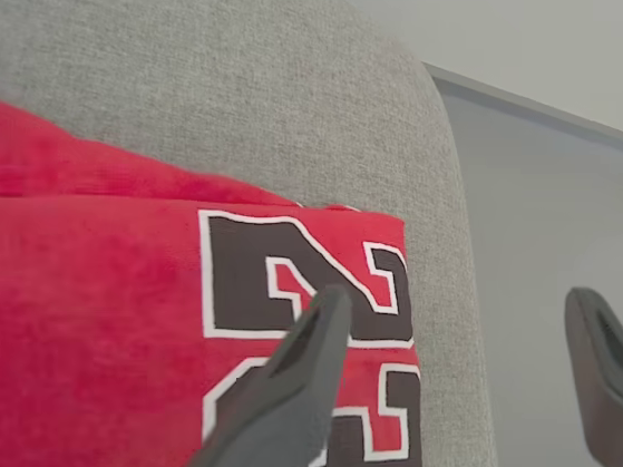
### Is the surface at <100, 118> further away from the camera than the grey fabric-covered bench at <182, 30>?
No

